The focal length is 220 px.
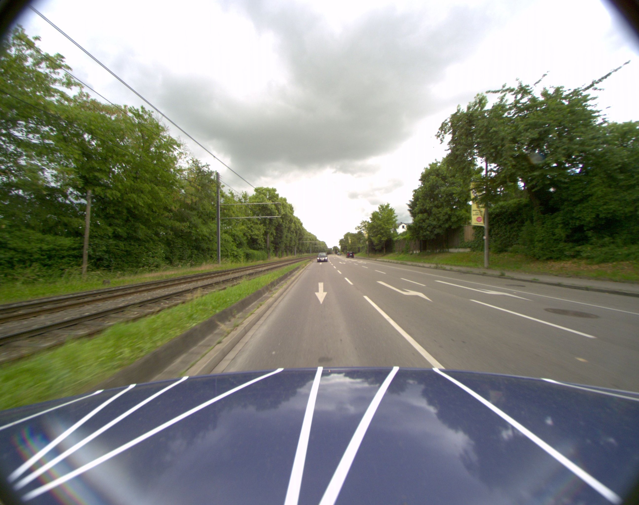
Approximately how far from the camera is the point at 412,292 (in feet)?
28.5

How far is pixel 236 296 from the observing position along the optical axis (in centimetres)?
665

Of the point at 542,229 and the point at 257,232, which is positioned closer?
the point at 542,229

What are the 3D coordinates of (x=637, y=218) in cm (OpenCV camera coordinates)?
(1604, -185, 1136)

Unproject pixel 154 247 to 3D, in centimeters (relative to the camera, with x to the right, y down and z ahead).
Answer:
(-1366, -58, 1844)

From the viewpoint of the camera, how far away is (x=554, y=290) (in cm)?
914

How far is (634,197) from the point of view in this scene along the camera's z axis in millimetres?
11094

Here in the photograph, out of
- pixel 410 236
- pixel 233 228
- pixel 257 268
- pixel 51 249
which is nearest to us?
pixel 51 249

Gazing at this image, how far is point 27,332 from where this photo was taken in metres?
5.37

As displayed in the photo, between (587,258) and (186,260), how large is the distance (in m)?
30.8

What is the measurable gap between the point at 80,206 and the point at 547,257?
94.1ft

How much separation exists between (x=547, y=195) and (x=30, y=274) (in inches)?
1147

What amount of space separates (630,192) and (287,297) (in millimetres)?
17820

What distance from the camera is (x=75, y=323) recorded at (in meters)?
5.59

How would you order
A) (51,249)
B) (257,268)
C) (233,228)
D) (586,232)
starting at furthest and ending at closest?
(233,228) > (257,268) > (586,232) > (51,249)

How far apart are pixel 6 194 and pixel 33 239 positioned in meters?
4.81

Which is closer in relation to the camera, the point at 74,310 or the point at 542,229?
the point at 74,310

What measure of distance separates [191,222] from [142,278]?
8684 mm

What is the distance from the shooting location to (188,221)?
22.0 metres

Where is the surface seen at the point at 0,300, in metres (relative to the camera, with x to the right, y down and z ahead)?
(-11.31, 1.62, 7.93)

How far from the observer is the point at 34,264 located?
10892 millimetres

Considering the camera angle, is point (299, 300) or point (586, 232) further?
point (586, 232)

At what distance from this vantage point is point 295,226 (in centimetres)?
7098
